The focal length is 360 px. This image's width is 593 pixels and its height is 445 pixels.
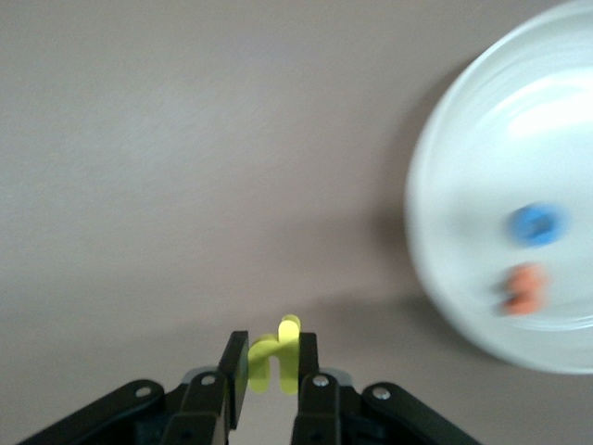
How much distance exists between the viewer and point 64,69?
222mm

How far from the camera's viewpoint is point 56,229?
0.235 metres

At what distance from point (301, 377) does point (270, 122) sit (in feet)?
0.493

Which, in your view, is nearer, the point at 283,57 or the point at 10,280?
the point at 283,57

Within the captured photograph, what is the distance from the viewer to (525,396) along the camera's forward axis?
0.231 metres

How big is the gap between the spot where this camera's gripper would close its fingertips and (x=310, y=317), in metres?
0.072

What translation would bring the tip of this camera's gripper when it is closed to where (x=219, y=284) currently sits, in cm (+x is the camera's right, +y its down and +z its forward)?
(-4.1, -2.1, 7.0)

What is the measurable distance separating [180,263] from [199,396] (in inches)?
5.31

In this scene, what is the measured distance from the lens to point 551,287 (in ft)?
0.708

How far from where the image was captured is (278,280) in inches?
9.09

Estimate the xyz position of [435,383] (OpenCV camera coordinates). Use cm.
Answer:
(8.9, 10.5, 23.4)

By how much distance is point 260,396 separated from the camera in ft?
0.795

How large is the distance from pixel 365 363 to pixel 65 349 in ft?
0.676

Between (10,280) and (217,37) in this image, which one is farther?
(10,280)

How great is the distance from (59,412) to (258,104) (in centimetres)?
25.5

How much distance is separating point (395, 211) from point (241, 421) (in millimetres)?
177

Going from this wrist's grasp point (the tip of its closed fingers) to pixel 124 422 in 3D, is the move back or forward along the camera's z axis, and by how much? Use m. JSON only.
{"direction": "back", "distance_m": 0.066}

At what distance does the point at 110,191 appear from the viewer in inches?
9.06

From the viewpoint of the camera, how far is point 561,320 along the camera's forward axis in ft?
0.709

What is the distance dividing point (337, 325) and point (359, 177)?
96 mm

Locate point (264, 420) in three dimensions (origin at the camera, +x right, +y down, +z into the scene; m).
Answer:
(-0.024, 0.135, 0.245)

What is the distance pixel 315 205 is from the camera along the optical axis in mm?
223

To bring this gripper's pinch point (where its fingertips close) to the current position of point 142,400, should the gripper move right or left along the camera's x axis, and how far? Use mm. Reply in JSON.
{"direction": "left", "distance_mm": 36}

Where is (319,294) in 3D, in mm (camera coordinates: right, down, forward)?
(13, 45, 231)

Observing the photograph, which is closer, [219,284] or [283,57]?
[283,57]
